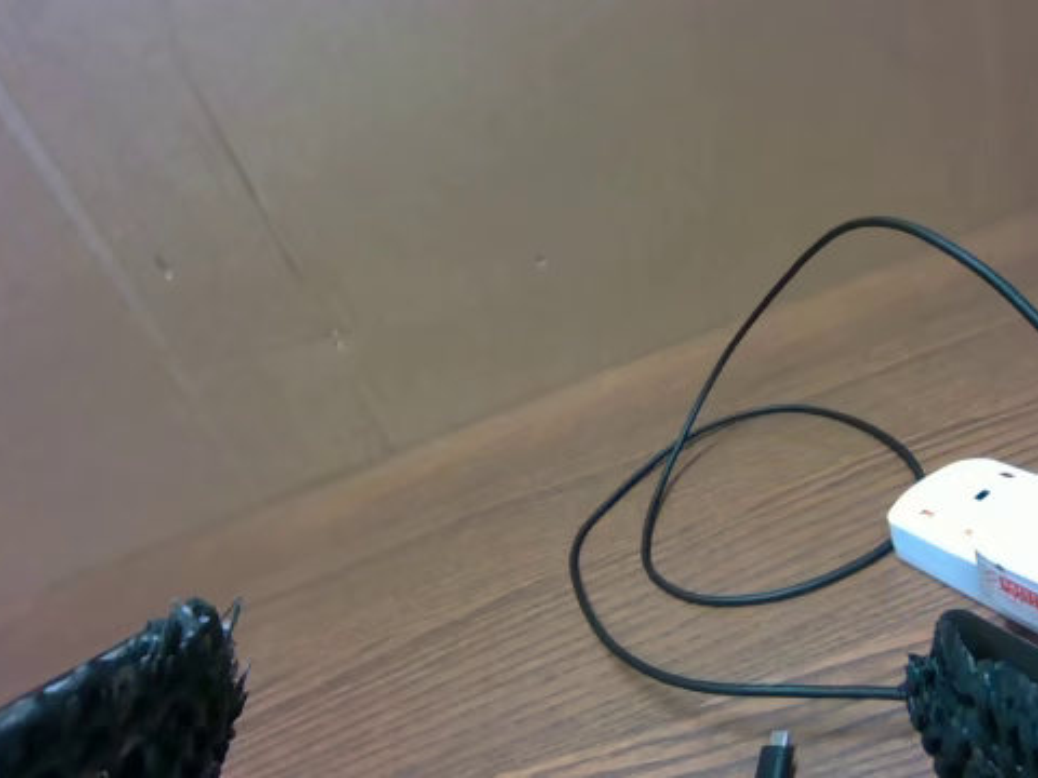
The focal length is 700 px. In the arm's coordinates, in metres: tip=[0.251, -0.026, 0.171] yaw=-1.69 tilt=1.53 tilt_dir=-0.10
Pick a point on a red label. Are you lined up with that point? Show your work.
Red label: at (1013, 591)
Where the gripper would land if it went straight down: below the picture
Gap right in the picture ≈ 0.107 m
Gap up in the picture ≈ 0.128 m
Picture right, in the arm's axes = (cos(yaw), sin(yaw)) = (cos(-1.69), sin(-1.69)) = (-0.119, -0.993)
Picture up, in the arm's axes = (-sin(yaw), cos(yaw)) = (0.993, -0.119)
Move = gap right × picture right + gap up × picture up = 0.107 × (-0.119, -0.993) + 0.128 × (0.993, -0.119) = (0.114, -0.121) m
Target = tip + move = (0.251, -0.026) + (0.114, -0.121) = (0.365, -0.147) m
Length of the move = √(0.114² + (-0.121)²) = 0.166 m
Lined up (within 0.02 m)? 0.166 ≥ 0.02, so no
